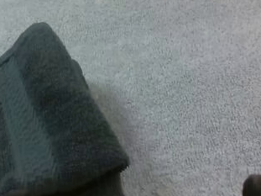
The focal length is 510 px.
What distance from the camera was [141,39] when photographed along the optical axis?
46.9cm

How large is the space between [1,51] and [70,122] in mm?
165

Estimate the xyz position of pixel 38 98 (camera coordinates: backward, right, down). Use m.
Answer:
(-0.359, -0.065, 0.000)

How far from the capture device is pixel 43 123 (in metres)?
0.345

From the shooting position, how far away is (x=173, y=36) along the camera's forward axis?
0.469 meters

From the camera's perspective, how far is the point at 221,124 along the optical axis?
1.290 ft

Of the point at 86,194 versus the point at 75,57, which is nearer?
the point at 86,194

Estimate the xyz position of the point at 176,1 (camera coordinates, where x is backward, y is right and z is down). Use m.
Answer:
(-0.505, 0.044, -0.095)

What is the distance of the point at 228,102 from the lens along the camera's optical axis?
408 mm

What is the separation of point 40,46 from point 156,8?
0.513ft

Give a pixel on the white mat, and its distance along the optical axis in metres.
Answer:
(208, 40), 0.462 metres

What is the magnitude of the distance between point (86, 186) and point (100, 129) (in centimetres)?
3.8

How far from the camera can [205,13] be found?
19.27 inches

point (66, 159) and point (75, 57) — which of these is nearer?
point (66, 159)

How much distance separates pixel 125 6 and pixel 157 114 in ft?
0.482

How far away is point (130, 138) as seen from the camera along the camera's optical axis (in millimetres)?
389

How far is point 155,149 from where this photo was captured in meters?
0.380
